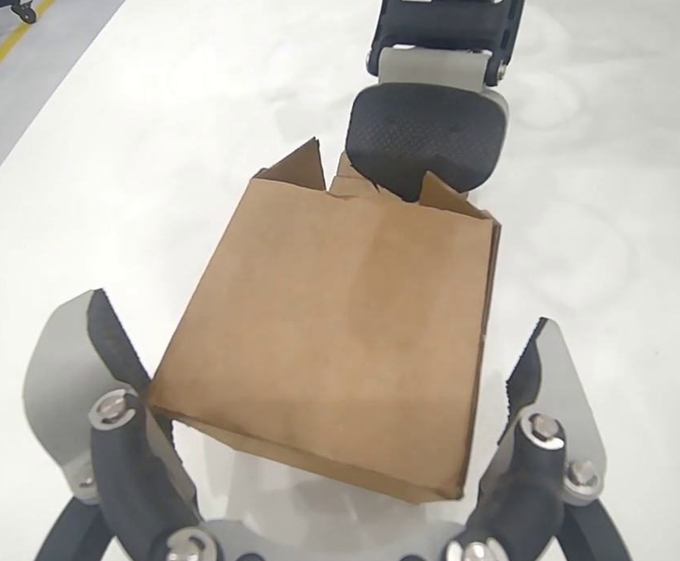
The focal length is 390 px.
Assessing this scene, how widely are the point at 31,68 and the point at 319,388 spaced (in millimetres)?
2195

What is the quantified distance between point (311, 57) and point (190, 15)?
14.7 cm

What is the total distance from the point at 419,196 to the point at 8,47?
2.48m

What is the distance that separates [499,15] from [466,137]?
4.1 centimetres

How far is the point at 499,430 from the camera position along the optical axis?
0.527 feet

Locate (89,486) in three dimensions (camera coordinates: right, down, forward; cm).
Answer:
(-5.0, 4.1, 7.2)

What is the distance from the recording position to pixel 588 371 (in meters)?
0.17

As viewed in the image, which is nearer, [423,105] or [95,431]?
[95,431]

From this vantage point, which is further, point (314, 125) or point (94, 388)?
point (314, 125)

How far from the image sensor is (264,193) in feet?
0.41

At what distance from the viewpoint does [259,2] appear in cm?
36.5

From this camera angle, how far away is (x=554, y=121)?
0.26m

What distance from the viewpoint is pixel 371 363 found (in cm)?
9.4

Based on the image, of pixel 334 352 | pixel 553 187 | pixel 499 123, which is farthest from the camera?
pixel 553 187

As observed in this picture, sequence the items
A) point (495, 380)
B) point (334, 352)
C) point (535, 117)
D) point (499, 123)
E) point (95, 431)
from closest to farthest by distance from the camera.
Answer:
point (95, 431), point (334, 352), point (499, 123), point (495, 380), point (535, 117)

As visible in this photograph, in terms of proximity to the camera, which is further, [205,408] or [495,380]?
[495,380]

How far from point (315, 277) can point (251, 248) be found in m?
0.02

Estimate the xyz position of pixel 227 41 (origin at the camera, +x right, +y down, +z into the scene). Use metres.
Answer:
(-0.097, -0.204, 0.334)

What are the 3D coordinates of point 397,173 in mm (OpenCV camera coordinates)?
(21, -39, 146)

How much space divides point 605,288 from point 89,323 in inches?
8.63

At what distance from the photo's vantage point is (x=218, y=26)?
349 millimetres

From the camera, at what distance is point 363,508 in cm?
14.7

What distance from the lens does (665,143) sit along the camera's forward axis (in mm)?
244
